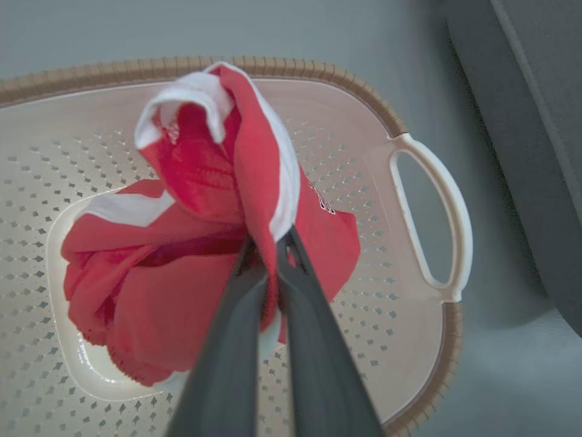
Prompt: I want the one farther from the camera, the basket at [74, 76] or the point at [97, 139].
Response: point at [97, 139]

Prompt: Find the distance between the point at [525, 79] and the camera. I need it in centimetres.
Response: 30.4

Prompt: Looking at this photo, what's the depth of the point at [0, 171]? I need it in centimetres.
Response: 16.8

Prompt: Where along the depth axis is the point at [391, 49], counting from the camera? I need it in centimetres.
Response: 42.8

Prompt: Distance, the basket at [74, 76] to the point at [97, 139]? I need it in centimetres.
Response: 5.4

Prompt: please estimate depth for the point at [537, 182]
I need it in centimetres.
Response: 32.5

